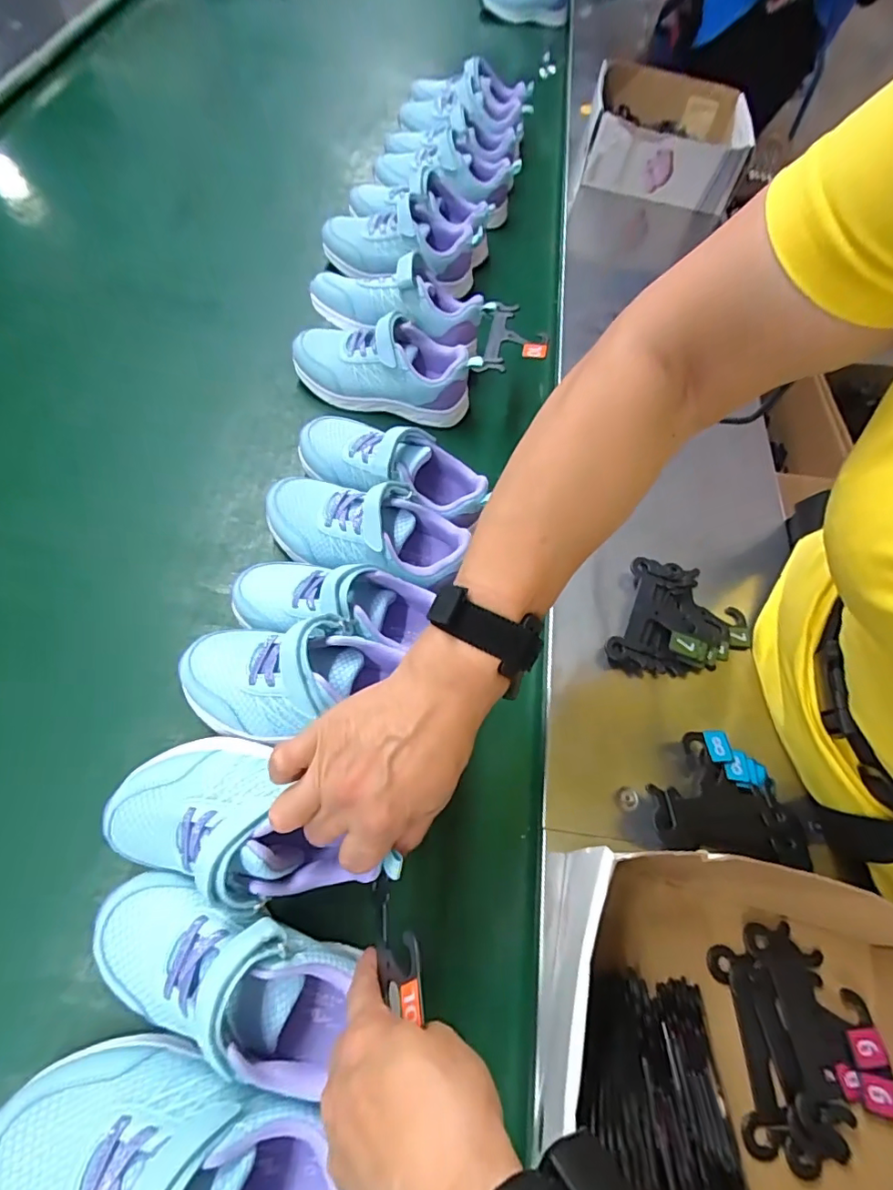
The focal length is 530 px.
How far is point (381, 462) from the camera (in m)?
0.443
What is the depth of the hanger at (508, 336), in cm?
54.3
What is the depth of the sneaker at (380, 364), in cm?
55.1
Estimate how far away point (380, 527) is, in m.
0.416
